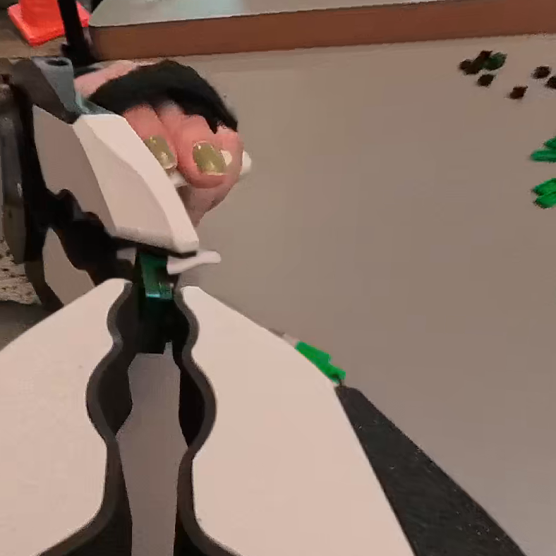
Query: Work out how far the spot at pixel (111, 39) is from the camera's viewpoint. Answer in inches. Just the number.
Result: 21.2
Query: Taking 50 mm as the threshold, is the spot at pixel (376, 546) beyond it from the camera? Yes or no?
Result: Yes
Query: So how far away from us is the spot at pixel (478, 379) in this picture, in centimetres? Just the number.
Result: 27.6
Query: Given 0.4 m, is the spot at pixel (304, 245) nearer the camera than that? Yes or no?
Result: Yes
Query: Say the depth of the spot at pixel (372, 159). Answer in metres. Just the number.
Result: 0.406
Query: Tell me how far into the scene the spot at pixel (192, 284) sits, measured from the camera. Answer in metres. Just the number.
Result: 0.322
